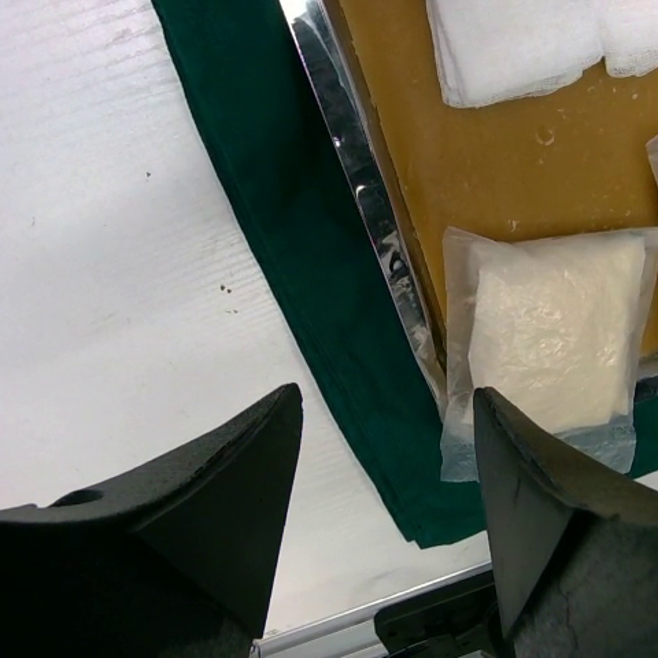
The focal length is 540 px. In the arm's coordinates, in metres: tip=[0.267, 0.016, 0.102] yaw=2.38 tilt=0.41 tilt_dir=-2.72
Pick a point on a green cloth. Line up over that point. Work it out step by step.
Green cloth: at (232, 47)
Going straight down, the gripper lands at: (365, 278)
Error right in the picture ≈ -0.040 m
Error up in the picture ≈ 0.085 m
Picture right, in the arm's axes = (cos(yaw), sin(yaw)) = (cos(2.38), sin(2.38)) = (-0.724, 0.690)
Picture up, in the arm's axes = (-sin(yaw), cos(yaw)) = (-0.690, -0.724)
Move = error right × picture right + error up × picture up = -0.040 × (-0.724, 0.690) + 0.085 × (-0.690, -0.724) = (-0.030, -0.089) m
Target = tip + move = (0.267, 0.016) + (-0.030, -0.089) = (0.237, -0.073) m
Length of the move = √((-0.030)² + (-0.089)²) = 0.094 m
Lined up before the move (within 0.02 m)? 0.094 ≥ 0.02, so no
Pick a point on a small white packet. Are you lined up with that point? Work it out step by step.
Small white packet: at (544, 314)
Going straight down, the gripper lands at: (365, 278)
Error right in the picture ≈ 0.073 m
Error up in the picture ≈ -0.014 m
Picture right, in the arm's axes = (cos(yaw), sin(yaw)) = (cos(2.38), sin(2.38)) = (-0.724, 0.690)
Picture up, in the arm's axes = (-sin(yaw), cos(yaw)) = (-0.690, -0.724)
Move = error right × picture right + error up × picture up = 0.073 × (-0.724, 0.690) + (-0.014) × (-0.690, -0.724) = (-0.043, 0.061) m
Target = tip + move = (0.267, 0.016) + (-0.043, 0.061) = (0.224, 0.077) m
Length of the move = √((-0.043)² + 0.061²) = 0.075 m
Lined up (within 0.02 m)? 0.075 ≥ 0.02, so no
